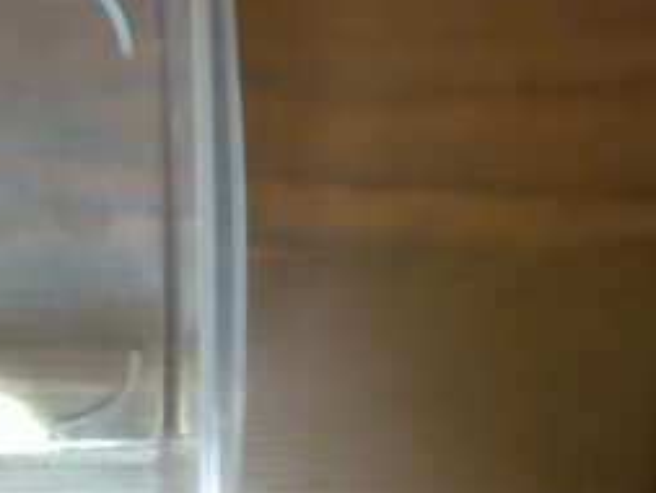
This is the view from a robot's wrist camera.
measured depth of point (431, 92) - 258 mm
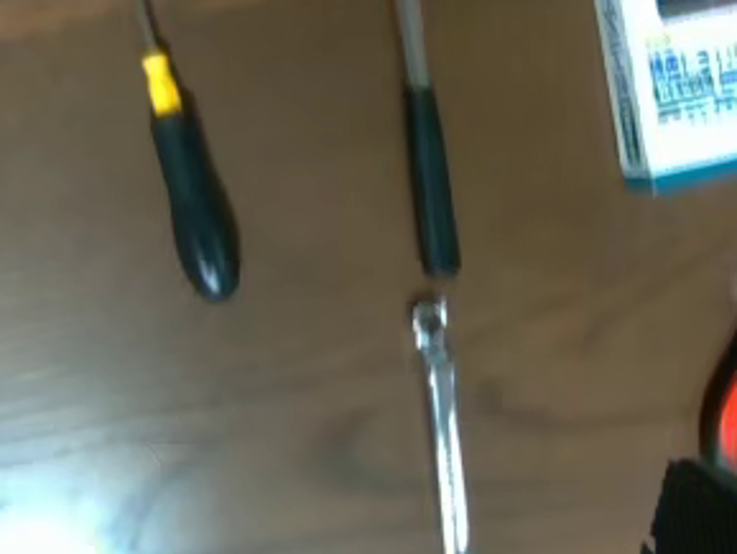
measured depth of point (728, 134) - 380 mm
